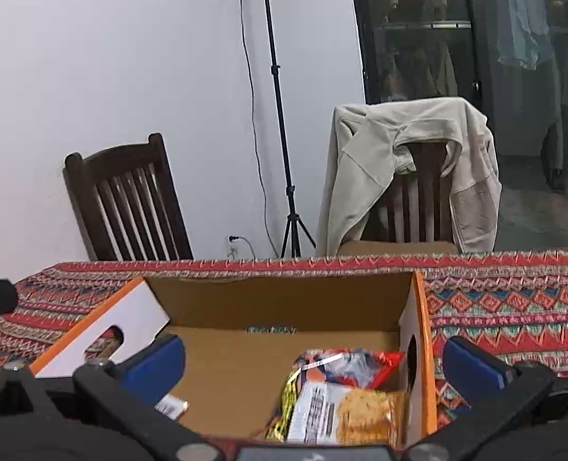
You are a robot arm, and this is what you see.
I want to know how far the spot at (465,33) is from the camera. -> 164.8 cm
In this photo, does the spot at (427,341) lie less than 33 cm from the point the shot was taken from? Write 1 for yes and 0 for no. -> 1
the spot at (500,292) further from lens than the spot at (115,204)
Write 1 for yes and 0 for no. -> 0
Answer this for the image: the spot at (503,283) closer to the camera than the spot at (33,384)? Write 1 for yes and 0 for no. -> 0
